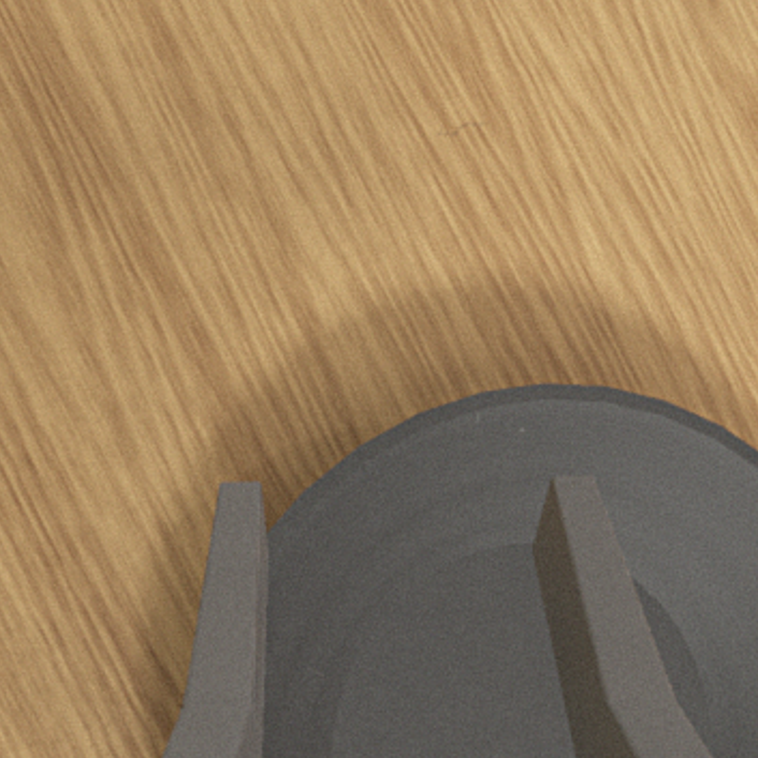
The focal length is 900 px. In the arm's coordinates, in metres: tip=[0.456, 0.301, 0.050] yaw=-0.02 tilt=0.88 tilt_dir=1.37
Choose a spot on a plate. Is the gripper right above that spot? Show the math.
Plate: pixel (464, 653)
Going straight down, the gripper lands at: (329, 488)
Offset right in the image ≈ 0.031 m
Offset up in the image ≈ -0.034 m
Image right, in the arm's axes = (cos(yaw), sin(yaw)) = (cos(-0.02), sin(-0.02)) = (1.000, -0.020)
Image up, in the arm's axes = (-sin(yaw), cos(yaw)) = (0.020, 1.000)
Move = offset right · image right + offset up · image up = 0.031 · (1.000, -0.020) + (-0.034) · (0.020, 1.000) = (0.030, -0.035) m
Target = tip + move = (0.456, 0.301) + (0.030, -0.035) = (0.486, 0.266) m
Length of the move = √(0.030² + (-0.035)²) = 0.046 m
Lined up (within 0.02 m)? 0.046 ≥ 0.02, so no
